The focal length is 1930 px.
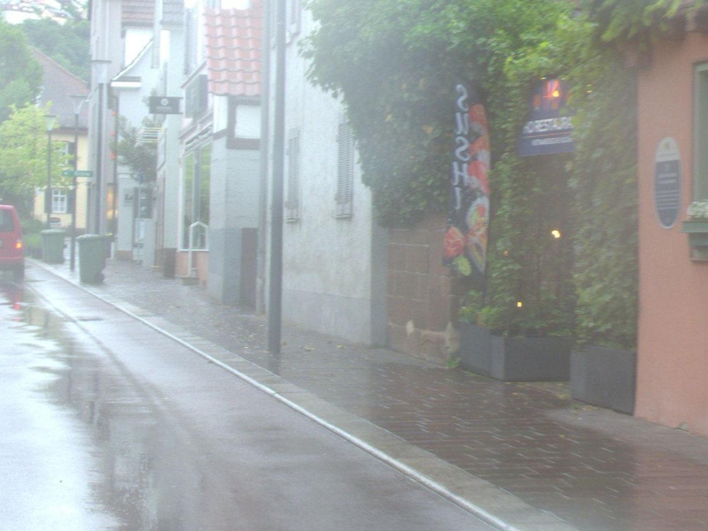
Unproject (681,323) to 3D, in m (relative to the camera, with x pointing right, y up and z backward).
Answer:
(2.26, -0.40, -13.29)

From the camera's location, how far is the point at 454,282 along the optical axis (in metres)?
18.7

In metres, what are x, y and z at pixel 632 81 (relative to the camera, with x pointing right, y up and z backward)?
(2.04, 1.34, -14.04)

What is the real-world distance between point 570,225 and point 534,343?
193 cm

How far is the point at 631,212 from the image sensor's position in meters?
14.2

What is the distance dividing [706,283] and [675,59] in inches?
65.3

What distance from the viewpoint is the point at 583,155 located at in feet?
51.4

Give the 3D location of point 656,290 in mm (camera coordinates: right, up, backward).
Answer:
(2166, -179, -13767)

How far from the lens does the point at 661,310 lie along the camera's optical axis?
13.7m

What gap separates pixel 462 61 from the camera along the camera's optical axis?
58.0ft

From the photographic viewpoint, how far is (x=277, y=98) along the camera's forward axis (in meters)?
33.0

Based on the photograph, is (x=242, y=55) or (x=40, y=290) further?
(x=40, y=290)

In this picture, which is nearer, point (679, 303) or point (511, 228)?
point (679, 303)

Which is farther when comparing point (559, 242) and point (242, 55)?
point (242, 55)

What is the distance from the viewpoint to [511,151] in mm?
17944

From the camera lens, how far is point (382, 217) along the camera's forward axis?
21.5m

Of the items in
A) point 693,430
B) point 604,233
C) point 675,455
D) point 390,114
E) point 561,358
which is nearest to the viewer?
point 675,455

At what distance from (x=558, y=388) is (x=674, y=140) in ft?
12.1

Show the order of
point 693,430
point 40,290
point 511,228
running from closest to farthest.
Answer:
point 693,430 < point 511,228 < point 40,290

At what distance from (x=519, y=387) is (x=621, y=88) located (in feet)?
11.0

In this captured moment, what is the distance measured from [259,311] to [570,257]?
1248 cm

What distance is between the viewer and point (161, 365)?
1943cm

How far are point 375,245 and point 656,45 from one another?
8.70m
